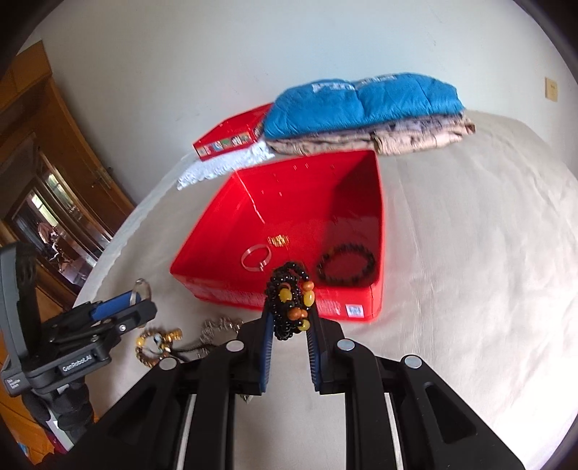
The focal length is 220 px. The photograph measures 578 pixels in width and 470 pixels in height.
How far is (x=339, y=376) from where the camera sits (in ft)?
0.212

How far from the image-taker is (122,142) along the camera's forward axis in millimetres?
952

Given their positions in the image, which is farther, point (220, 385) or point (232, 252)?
point (232, 252)

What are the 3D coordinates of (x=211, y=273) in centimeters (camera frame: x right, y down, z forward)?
(-11.8, 4.2, 32.4)

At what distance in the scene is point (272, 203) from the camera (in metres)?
0.392

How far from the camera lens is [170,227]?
478 mm

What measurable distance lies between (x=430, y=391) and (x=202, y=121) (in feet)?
3.405

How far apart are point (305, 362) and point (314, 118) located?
1.504 ft

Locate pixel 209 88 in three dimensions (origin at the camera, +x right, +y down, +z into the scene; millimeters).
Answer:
(-310, -620, 669)

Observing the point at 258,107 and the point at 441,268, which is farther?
the point at 258,107

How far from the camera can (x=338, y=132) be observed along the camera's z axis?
440mm

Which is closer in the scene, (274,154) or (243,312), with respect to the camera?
(243,312)

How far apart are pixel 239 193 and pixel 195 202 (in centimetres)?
18.1

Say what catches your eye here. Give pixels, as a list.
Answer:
- bangle (143,289)
- black beaded necklace (291,300)

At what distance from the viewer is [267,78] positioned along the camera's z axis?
1.986 feet

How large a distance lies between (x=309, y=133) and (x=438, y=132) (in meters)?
0.287

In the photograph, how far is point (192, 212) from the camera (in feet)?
1.586

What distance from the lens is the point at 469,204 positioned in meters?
0.242
